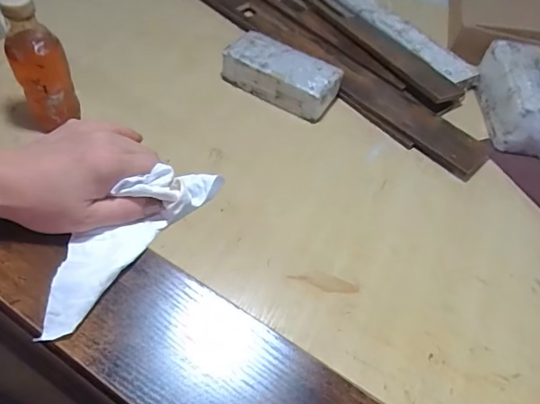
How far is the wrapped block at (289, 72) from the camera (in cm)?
77.7
